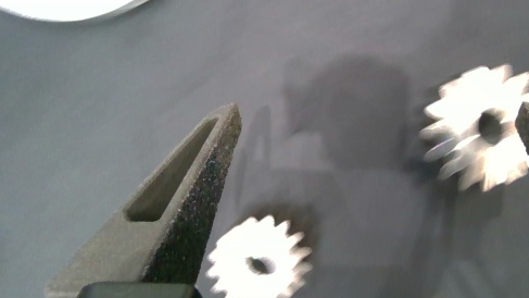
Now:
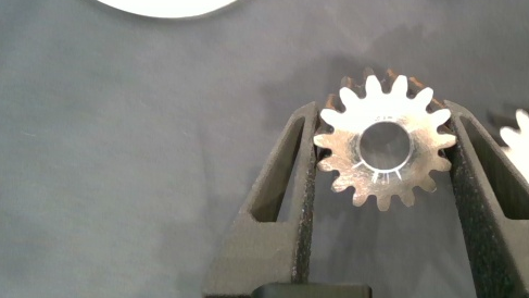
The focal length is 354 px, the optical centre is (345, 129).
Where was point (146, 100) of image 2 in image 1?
[64, 107]
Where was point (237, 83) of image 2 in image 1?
[153, 81]
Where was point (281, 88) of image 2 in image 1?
[198, 82]
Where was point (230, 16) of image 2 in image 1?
[139, 13]
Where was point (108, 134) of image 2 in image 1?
[29, 145]
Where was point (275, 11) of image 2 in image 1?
[183, 3]
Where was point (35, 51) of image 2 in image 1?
out of view
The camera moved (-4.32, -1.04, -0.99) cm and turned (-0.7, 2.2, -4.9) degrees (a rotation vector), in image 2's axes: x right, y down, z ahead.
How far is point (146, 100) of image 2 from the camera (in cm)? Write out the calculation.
Match in image 1: (64, 107)
Lens distortion: small
With the camera's turn undone = (64, 107) rotated by (0.7, -2.2, 4.9) degrees = (44, 77)
Disparity in x = 44 − 146 = -102 px
Pixels from centre = 44 − 345 = -301 px
Depth = (focal length × move right − pixels from centre × move ahead) / disparity = (354 × (-4.32) − (-301) × (-0.99)) / (-102) = (-1529.28 − 297.99) / (-102) = -1827.27 / (-102) = 17.9 cm
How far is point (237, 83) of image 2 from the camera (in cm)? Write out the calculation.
Match in image 1: (153, 81)
Lens distortion: small
With the camera's turn undone = (153, 81) rotated by (0.7, -2.2, 4.9) degrees = (140, 58)
Disparity in x = 140 − 237 = -97 px
Pixels from centre = 140 − 345 = -205 px
Depth = (focal length × move right − pixels from centre × move ahead) / disparity = (354 × (-4.32) − (-205) × (-0.99)) / (-97) = (-1529.28 − 202.95) / (-97) = -1732.23 / (-97) = 17.9 cm
